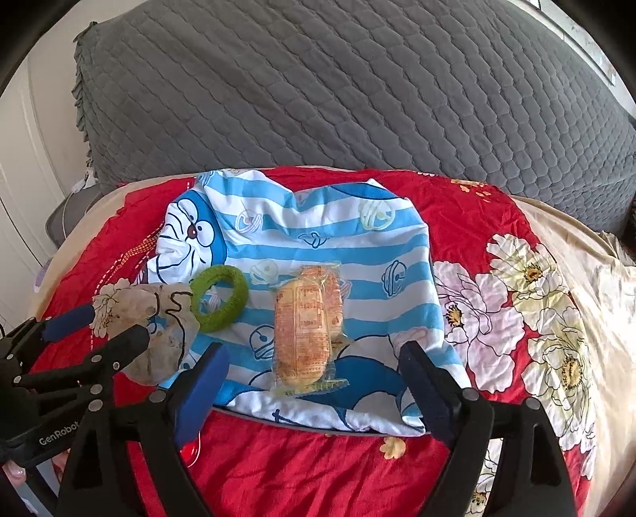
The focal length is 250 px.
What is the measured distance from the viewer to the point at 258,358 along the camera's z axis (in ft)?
0.691

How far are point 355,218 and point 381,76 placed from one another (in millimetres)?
342

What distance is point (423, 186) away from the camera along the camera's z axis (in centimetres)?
35.5

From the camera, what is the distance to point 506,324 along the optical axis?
0.665 ft

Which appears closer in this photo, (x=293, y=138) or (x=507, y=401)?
(x=507, y=401)

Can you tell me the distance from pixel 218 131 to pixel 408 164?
0.415 meters

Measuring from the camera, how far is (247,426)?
0.176 m

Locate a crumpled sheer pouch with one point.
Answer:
(150,329)

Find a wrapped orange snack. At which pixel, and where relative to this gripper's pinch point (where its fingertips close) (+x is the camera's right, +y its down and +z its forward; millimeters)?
(305,326), offset (-8, -2, 41)

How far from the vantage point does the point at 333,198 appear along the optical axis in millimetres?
248

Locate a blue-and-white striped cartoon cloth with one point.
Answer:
[318, 247]

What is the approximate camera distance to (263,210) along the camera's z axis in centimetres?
27.0

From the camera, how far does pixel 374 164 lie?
46.3 centimetres

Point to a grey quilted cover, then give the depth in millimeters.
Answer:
[357,87], 358 millimeters

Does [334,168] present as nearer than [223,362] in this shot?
No

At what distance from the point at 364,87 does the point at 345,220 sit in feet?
1.069

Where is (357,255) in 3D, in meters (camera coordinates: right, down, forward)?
(0.047, -0.025, 0.273)

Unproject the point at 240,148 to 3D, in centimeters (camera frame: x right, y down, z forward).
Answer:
(-16.3, -28.0, 45.8)

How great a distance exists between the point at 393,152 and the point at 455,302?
35.4 centimetres

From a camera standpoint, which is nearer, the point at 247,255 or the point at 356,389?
the point at 356,389

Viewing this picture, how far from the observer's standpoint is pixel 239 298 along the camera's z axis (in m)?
0.232

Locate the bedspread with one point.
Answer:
(457, 207)

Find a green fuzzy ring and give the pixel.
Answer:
(223, 298)
